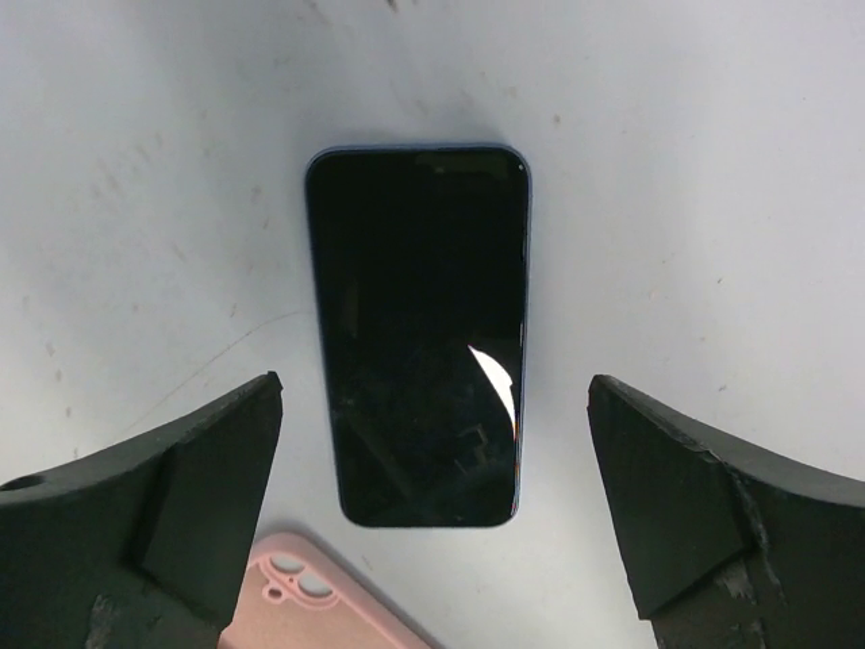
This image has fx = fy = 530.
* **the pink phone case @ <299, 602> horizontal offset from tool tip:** 6.1 centimetres to the left
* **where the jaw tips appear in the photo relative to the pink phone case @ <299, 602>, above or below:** above
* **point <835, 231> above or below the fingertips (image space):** above
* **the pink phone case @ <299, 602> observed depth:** 23.4 centimetres
